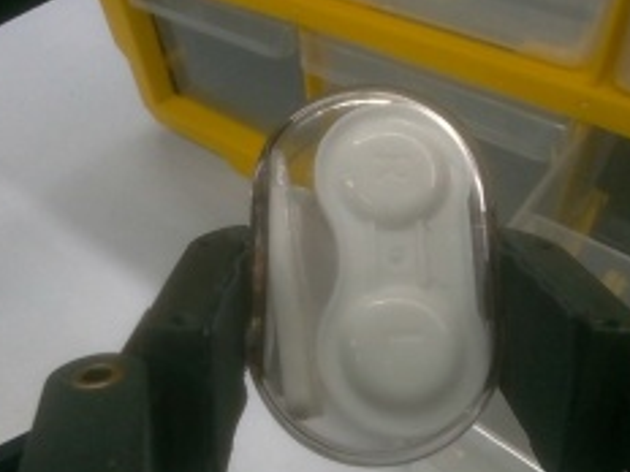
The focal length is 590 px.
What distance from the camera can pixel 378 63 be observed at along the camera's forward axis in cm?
23.1

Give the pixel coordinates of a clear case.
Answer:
(370, 275)

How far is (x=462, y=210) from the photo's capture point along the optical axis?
0.271ft

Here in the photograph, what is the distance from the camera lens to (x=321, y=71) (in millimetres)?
249

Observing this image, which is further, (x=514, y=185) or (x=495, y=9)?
(x=514, y=185)

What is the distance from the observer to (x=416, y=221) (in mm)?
81

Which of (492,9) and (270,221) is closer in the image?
(270,221)

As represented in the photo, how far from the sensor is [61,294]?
0.983 ft

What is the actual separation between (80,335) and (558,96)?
23.2cm

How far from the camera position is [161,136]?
37.8 cm

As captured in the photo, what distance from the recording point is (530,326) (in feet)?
0.260

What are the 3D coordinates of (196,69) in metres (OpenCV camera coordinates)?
(-0.067, -0.095, 0.334)

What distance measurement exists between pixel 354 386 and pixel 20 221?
0.314m

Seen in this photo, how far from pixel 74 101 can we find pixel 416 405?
399 mm

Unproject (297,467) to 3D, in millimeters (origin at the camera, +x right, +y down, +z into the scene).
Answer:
(-7, 91, 232)

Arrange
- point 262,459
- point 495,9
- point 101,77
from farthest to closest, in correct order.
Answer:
1. point 101,77
2. point 262,459
3. point 495,9

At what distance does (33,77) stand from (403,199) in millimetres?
434

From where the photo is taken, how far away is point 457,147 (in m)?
0.085
